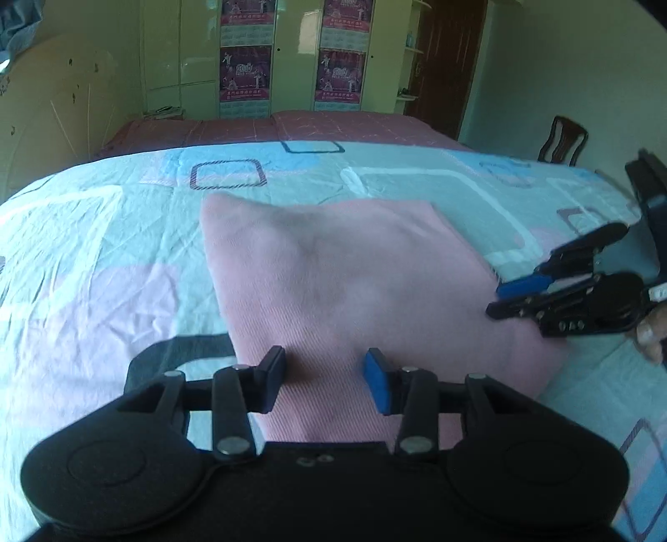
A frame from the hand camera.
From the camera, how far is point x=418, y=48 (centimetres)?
234.6 cm.
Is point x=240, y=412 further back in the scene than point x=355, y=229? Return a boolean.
False
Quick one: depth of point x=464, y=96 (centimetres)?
283.8 cm.
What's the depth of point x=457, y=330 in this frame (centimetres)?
19.5 cm.
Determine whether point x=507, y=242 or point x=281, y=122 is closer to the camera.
Point x=507, y=242.
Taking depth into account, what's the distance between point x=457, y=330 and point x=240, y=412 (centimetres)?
16.4 cm.
